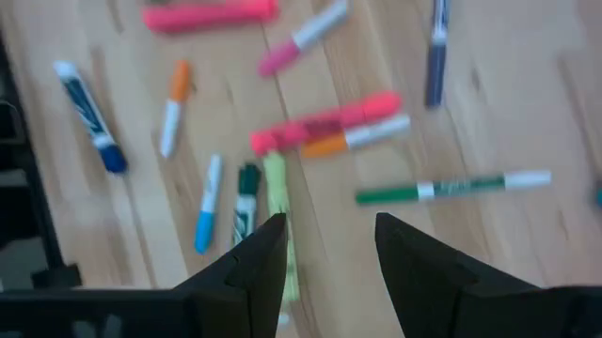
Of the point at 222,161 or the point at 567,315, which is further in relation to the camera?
the point at 222,161

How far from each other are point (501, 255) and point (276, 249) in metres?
0.217

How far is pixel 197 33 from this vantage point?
0.276 metres

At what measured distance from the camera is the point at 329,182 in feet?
0.832

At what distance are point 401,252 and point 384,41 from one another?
203 mm

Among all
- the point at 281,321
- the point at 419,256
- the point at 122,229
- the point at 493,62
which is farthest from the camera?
the point at 122,229

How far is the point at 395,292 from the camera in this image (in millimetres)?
89

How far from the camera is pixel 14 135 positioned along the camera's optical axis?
313 mm

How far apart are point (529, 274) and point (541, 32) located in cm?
17.6

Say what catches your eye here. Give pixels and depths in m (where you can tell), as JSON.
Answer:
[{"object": "yellow-green marker", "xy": [277, 207]}, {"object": "long green marker", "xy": [451, 188], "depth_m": 0.227}]

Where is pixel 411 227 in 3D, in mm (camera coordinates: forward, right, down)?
(92, 33, 17)

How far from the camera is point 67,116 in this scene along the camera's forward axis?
31.1 cm

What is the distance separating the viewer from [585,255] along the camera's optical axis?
8.47 inches

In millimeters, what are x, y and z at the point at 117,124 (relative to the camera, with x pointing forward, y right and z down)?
(298, -181, -46)

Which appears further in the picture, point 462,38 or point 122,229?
point 122,229

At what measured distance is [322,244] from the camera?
25.7 cm

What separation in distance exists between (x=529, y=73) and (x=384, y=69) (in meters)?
0.102

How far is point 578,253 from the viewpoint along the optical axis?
0.216 m
